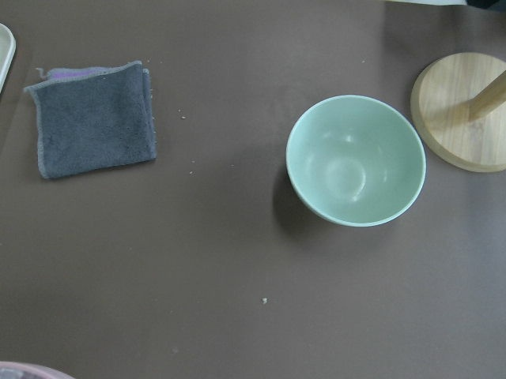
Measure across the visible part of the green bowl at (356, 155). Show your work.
True span ≈ 13.3 cm
Edge pixels: (286, 161), (424, 161)
Apparent span = 424 - 286 = 138 px
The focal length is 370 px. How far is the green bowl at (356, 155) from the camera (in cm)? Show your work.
Depth = focal length · true span / apparent span = 370 · 13.3 / 138 = 35.7 cm
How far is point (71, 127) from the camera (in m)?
0.404
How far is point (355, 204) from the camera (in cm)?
37.8
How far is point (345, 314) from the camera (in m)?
0.364
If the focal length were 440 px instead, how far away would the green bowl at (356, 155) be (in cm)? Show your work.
Depth = focal length · true span / apparent span = 440 · 13.3 / 138 = 42.4 cm
